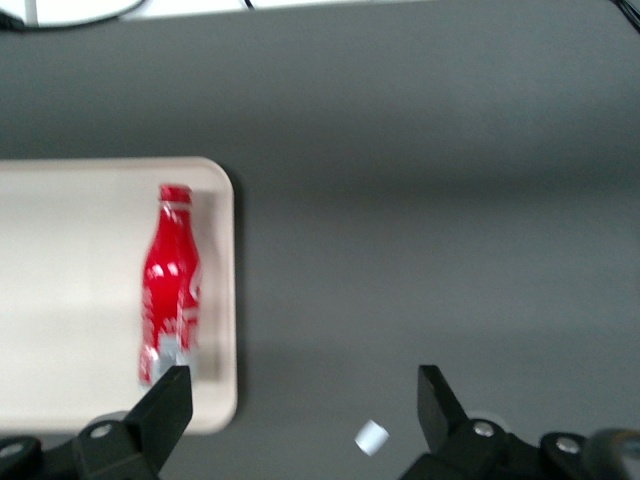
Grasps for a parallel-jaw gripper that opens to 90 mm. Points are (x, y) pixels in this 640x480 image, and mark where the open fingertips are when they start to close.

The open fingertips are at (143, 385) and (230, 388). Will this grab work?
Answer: No

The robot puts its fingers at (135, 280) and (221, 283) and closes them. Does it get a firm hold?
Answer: Yes

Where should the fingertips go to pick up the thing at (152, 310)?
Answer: [[139, 311], [217, 268]]

